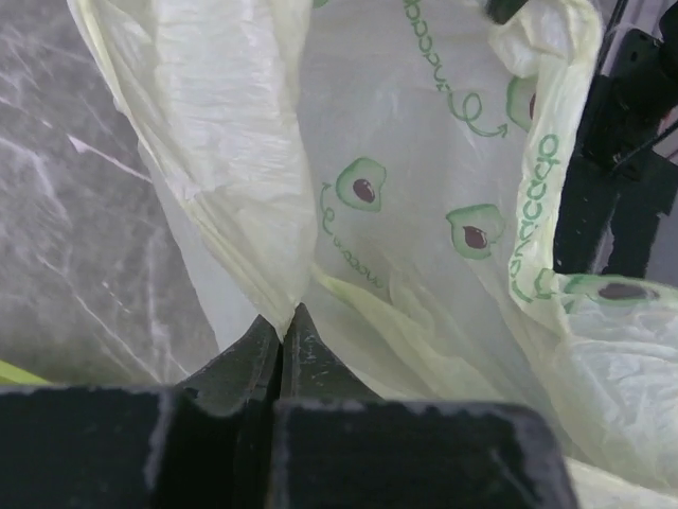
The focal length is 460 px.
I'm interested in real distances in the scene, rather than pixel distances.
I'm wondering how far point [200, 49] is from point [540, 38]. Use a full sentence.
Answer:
The distance of point [540, 38] from point [200, 49] is about 15.4 centimetres.
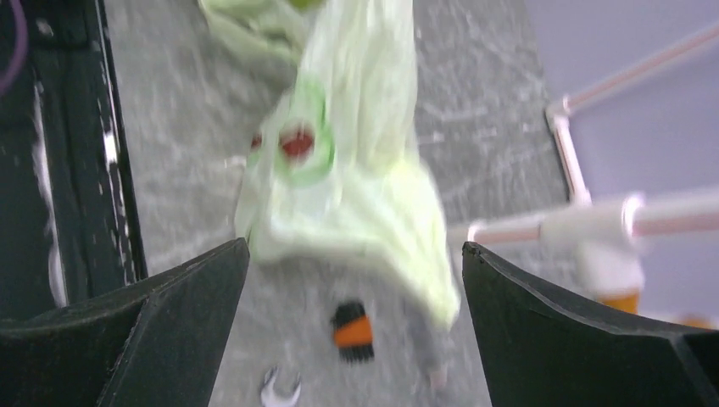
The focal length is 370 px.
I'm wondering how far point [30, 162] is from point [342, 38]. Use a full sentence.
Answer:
The distance of point [342, 38] from point [30, 162] is about 37.2 centimetres.
